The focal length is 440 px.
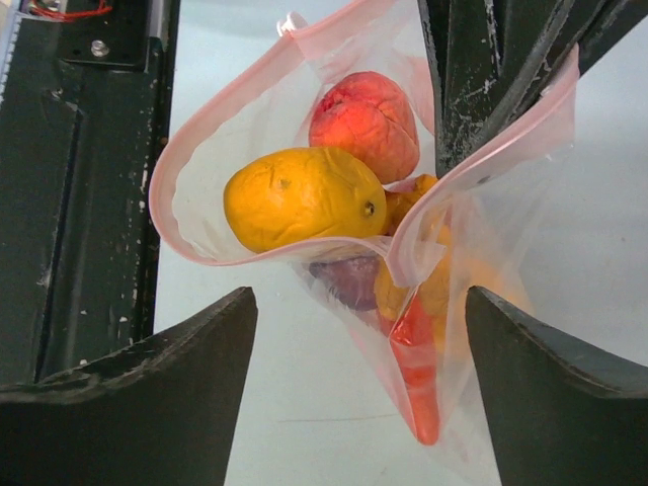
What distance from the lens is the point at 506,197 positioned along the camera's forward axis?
1.390 ft

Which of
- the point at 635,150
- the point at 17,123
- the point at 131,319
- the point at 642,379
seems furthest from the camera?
the point at 635,150

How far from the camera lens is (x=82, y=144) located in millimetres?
386

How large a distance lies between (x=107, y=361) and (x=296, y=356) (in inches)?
10.68

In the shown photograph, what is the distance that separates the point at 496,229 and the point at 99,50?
40.3 centimetres

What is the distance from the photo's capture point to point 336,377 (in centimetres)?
34.9

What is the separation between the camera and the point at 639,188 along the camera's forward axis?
453mm

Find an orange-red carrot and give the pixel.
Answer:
(416, 370)

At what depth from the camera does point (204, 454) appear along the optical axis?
4.06 inches

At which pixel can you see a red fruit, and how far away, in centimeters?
[365, 122], 20.2 centimeters

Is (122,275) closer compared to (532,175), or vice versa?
(122,275)

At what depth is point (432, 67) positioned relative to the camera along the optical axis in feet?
0.462

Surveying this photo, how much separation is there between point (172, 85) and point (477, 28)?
36.1 cm

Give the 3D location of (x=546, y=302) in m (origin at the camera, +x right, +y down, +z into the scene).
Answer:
(0.211, 0.056, 0.394)

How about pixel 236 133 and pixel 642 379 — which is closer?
pixel 642 379

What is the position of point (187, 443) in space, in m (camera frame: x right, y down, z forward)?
(-0.029, 0.043, 0.094)

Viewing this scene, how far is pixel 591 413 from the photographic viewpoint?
6.5 centimetres

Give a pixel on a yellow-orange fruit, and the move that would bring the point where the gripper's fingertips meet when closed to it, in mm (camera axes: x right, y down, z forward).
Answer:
(301, 197), offset (-21, -36, 28)

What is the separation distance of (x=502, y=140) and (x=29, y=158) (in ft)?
1.269

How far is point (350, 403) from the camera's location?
1.128 feet
